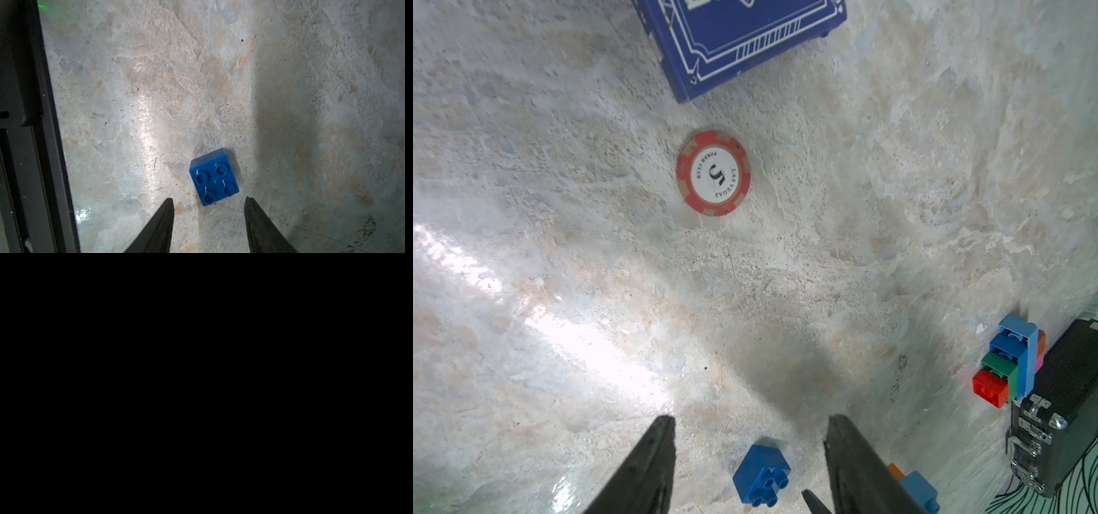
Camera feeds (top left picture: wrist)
Q: Depth of point column 78, row 198 from the viewer?
Options: 0.13 meters | 0.49 meters | 0.25 meters
A: 0.13 meters
Q: what depth is the loose dark blue square brick at column 213, row 177 at
Options: 0.11 meters | 0.19 meters | 0.53 meters | 0.32 meters
A: 0.11 meters
Q: How far away from the viewer does point column 273, row 124 sit?
Options: 0.13 meters | 0.22 meters
A: 0.13 meters
Q: How far away from the viewer does point column 45, row 39 sit?
Options: 0.16 meters | 0.05 meters | 0.11 meters | 0.08 meters
A: 0.11 meters
Q: Give me the depth of point column 103, row 73.
Options: 0.53 meters | 0.25 meters | 0.12 meters | 0.06 meters
A: 0.12 meters
Q: Give me the range from the camera to point column 336, row 47.
Options: 0.06 meters | 0.12 meters
A: 0.12 meters
Q: Give me the range from the camera to point column 72, row 137.
Options: 0.12 meters | 0.24 meters
A: 0.12 meters
